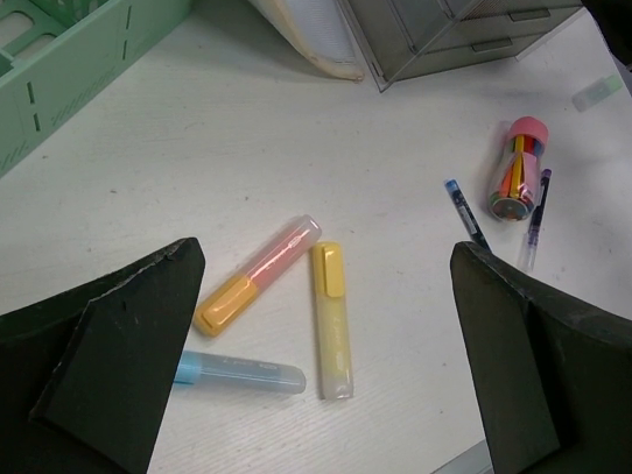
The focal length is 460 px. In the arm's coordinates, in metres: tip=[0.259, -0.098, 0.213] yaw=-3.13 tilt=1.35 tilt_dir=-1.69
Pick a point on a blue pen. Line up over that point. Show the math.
Blue pen: at (198, 368)
Going straight down, the gripper lands at: (199, 329)
Offset right in the picture: about 0.002 m
Offset up in the picture: about -0.025 m
Picture right, in the arm's axes = (cos(yaw), sin(yaw)) = (cos(-3.13), sin(-3.13)) = (-1.000, -0.012)
Picture up, in the arm's axes = (-sin(yaw), cos(yaw)) = (0.012, -1.000)
Move = offset right * picture right + offset up * picture up = 0.002 * (-1.000, -0.012) + (-0.025) * (0.012, -1.000) = (-0.002, 0.025) m
Target = tip + move = (0.259, -0.098) + (-0.002, 0.025) = (0.257, -0.073) m
Length of the move = sqrt((-0.002)^2 + 0.025^2) = 0.025 m
Lined up to begin with (within 0.02 m)? 0.025 >= 0.02, so no
